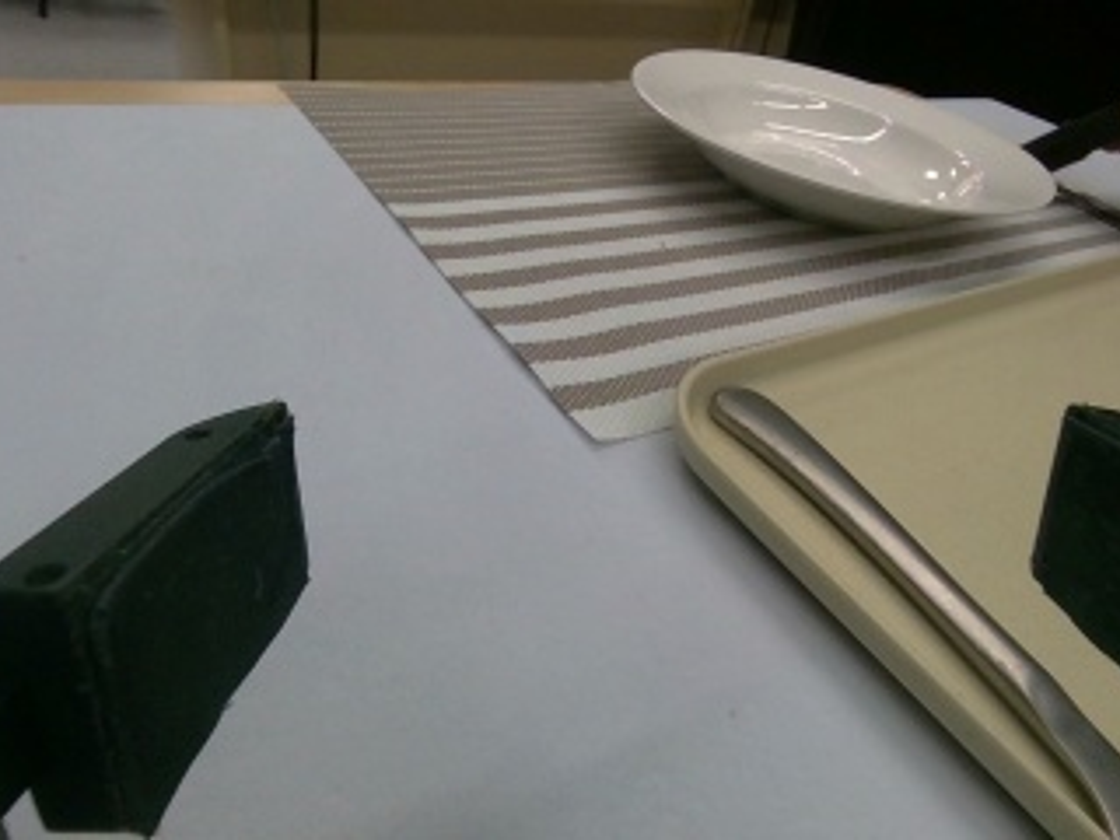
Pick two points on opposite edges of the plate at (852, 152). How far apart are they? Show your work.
Real size ~ 18.5 cm
Edges: (642, 96), (1043, 205)
Apparent size = sqrt((1043 - 642)**2 + (205 - 96)**2) = 416 px
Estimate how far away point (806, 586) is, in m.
0.172
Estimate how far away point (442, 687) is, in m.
0.144
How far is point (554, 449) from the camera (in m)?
0.203
